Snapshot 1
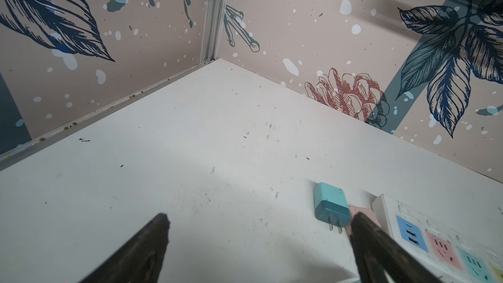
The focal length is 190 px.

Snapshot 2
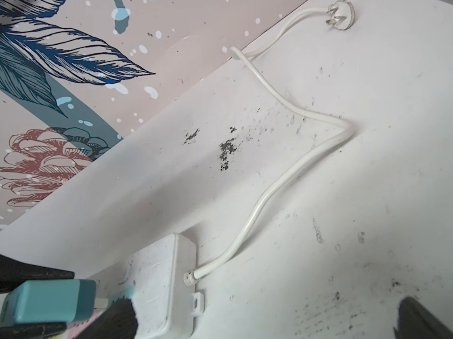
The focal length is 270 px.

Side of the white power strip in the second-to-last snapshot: right.
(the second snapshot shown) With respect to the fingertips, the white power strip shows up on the left side of the frame.
